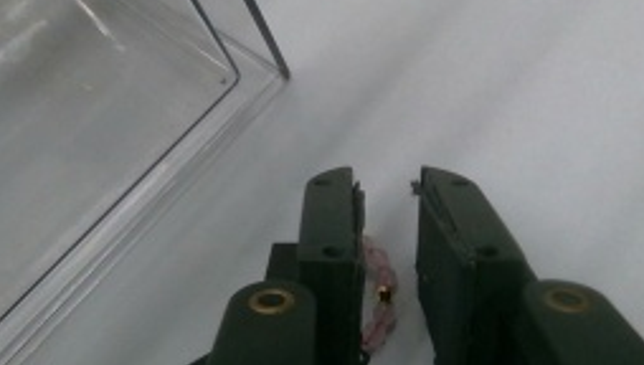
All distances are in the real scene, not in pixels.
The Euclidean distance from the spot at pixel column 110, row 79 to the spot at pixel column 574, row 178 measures 13 cm.
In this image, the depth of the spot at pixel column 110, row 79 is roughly 17 cm.
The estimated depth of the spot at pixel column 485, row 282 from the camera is 7 cm.
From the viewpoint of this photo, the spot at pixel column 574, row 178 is 12 cm away.
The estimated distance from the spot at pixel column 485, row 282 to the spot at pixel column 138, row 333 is 9 cm.
